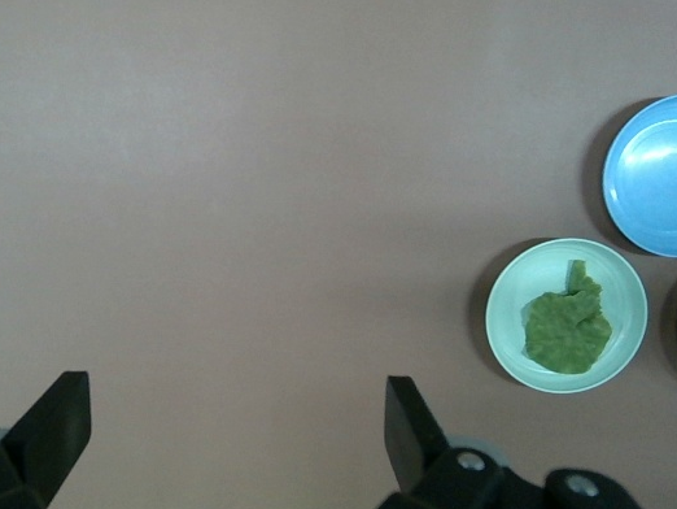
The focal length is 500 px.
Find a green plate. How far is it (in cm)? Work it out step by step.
Pixel: (512, 290)
Edge pixels: (485, 316), (647, 316)
Span in pixels = 647 - 485 = 162 px
Real span ≈ 19.5 cm
Depth = focal length * real span / span in pixels = 500 * 19.5 / 162 = 60.2 cm
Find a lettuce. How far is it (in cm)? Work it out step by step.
Pixel: (564, 326)
Edge pixels: (535, 361), (601, 291)
Span in pixels = sqrt((601 - 535)^2 + (361 - 291)^2) = 96 px
Real span ≈ 12.0 cm
Depth = focal length * real span / span in pixels = 500 * 12.0 / 96 = 62.5 cm
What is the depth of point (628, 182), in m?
0.620
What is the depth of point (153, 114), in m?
0.638
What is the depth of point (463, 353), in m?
0.655
